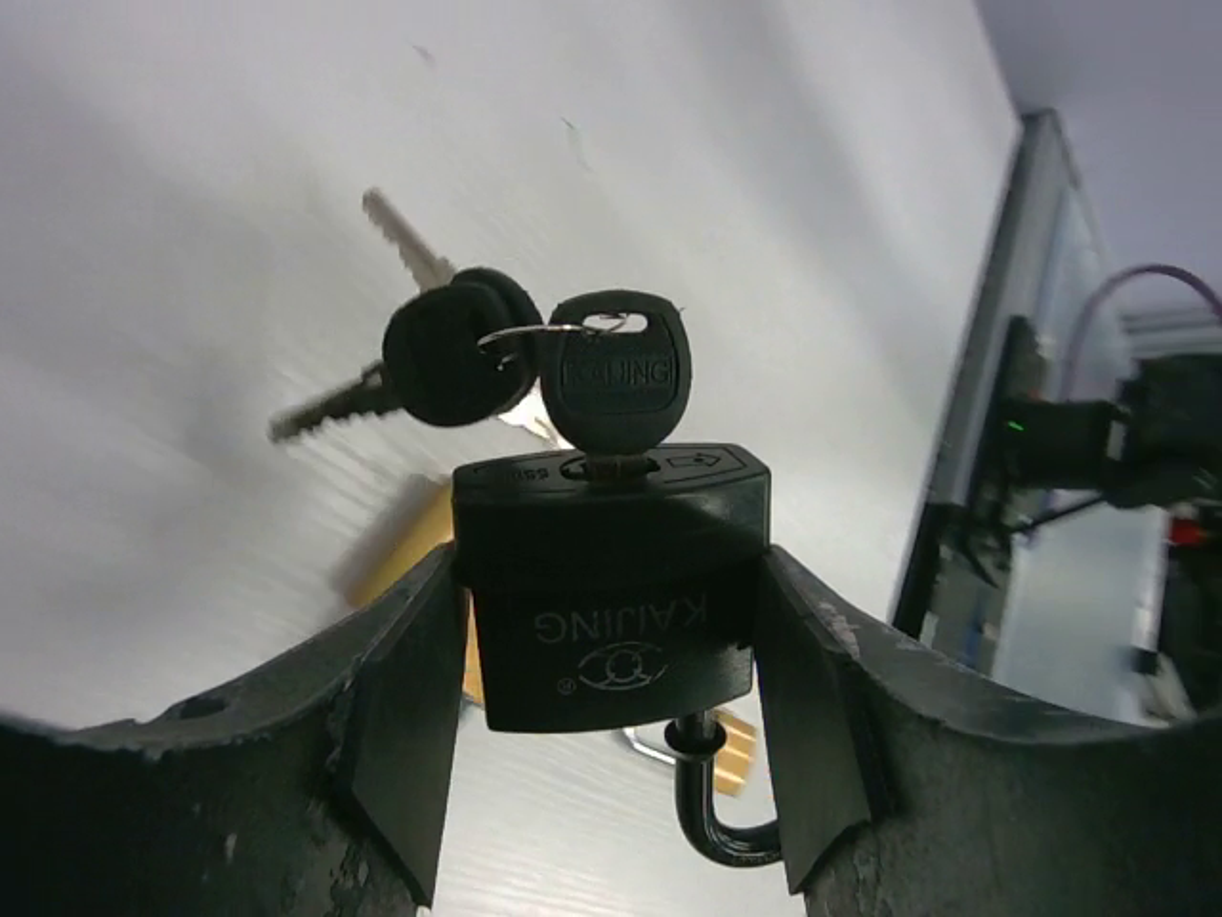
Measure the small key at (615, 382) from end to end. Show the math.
True span ≈ 3.2 cm
Endpoints: (615, 291), (615, 474)
Apparent span = 474 − 291 = 183 px
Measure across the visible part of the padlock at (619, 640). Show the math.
True span ≈ 4.5 cm
Endpoints: (610, 481), (625, 727)
Apparent span = √((625 − 610)² + (727 − 481)²) = 246 px
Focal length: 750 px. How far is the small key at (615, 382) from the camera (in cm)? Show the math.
Depth = focal length × true span ÷ apparent span = 750 × 3.2 ÷ 183 = 13.1 cm
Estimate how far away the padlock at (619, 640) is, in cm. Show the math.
Depth = focal length × true span ÷ apparent span = 750 × 4.5 ÷ 246 = 13.7 cm
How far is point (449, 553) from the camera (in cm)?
13.1
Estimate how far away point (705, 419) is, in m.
0.302
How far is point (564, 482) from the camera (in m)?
0.129
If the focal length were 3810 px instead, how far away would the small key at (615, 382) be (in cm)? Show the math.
Depth = focal length × true span ÷ apparent span = 3810 × 3.2 ÷ 183 = 66.6 cm
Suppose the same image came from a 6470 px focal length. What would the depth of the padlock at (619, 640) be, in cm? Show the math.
Depth = focal length × true span ÷ apparent span = 6470 × 4.5 ÷ 246 = 118.4 cm
